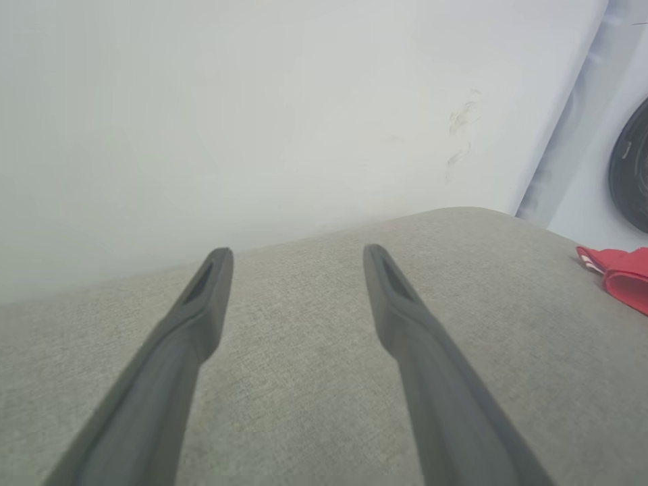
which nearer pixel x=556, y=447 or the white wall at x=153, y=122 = Pixel x=556, y=447
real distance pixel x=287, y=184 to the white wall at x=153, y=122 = 200 millimeters
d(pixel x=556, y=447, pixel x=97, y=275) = 451 millimeters
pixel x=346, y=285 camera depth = 282 millimeters
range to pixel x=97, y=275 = 385 millimeters
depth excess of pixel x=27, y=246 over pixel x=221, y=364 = 134 millimeters
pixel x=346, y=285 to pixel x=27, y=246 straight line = 334 millimeters
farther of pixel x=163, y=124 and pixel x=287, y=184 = Pixel x=287, y=184
